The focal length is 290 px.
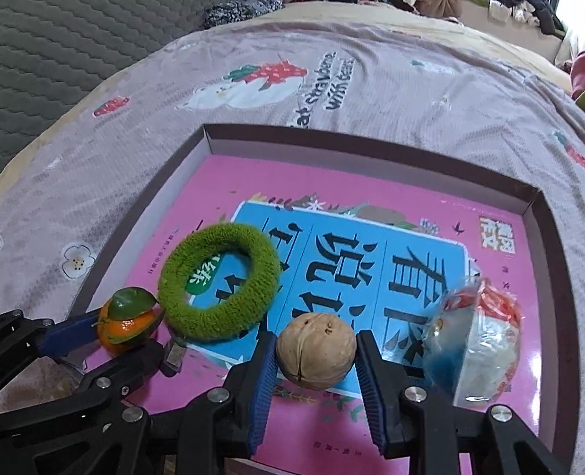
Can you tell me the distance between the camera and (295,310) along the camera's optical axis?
0.523ft

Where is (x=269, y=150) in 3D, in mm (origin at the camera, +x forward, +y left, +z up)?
(239, 20, 74)

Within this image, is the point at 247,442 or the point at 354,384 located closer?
the point at 247,442

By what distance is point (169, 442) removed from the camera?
0.190 ft

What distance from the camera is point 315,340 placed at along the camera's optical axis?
0.10 meters

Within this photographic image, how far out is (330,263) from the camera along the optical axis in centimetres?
17.7

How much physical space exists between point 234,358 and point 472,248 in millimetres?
170

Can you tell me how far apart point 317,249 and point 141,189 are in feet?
0.56

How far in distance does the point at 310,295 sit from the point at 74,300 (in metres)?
0.15

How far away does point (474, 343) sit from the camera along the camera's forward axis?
3.67 inches

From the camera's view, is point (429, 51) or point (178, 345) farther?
point (429, 51)

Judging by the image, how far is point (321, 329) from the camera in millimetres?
105

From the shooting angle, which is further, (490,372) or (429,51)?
(429,51)

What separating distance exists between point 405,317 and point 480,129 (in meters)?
0.26

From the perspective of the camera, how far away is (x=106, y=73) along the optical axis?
1.896 feet

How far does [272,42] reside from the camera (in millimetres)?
475

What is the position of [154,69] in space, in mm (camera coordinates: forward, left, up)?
(461, 278, 338)

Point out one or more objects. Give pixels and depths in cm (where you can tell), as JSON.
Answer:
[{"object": "wrapped snack", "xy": [482, 350], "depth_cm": 9.1}, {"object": "walnut", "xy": [316, 353], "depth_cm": 9.9}, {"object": "pink book", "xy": [364, 437]}]
